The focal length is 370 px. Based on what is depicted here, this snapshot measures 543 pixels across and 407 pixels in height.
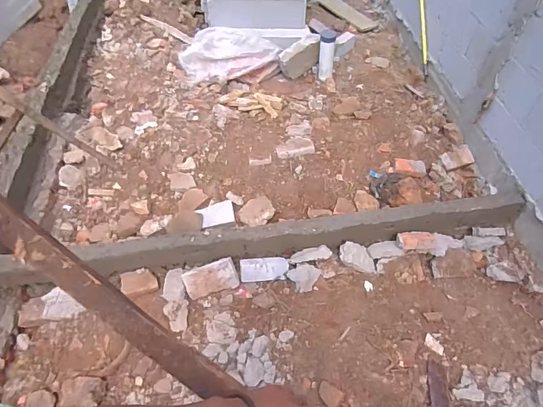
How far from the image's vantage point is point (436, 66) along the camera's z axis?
2115 millimetres

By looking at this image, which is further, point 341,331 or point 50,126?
point 50,126

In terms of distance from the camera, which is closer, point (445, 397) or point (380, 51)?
point (445, 397)

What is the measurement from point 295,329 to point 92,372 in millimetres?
685

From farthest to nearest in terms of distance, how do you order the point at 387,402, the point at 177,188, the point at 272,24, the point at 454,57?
1. the point at 272,24
2. the point at 454,57
3. the point at 177,188
4. the point at 387,402

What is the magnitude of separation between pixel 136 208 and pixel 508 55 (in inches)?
69.62

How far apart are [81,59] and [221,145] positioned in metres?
1.116

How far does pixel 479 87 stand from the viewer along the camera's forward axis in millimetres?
1746

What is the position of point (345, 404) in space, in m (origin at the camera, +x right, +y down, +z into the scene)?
(0.228, 0.616, 1.121)

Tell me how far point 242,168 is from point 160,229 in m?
0.472

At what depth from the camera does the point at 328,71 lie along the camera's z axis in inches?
83.23

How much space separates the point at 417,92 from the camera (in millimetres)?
2091

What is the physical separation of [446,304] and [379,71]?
1370mm

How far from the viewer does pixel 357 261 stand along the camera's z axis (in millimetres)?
1535

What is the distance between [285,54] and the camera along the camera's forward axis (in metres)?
2.103

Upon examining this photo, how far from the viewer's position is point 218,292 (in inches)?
58.14

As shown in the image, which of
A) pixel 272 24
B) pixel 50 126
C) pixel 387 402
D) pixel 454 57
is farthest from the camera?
pixel 272 24

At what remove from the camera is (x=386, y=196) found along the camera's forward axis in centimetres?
168.6

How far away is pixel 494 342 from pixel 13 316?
174.7 centimetres

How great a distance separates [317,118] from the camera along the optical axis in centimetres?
195.4

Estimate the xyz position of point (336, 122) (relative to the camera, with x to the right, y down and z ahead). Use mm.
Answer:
(341, -424, 1915)

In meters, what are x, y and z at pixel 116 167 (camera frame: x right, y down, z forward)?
(-0.721, -0.169, 1.824)

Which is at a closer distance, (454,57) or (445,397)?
(445,397)
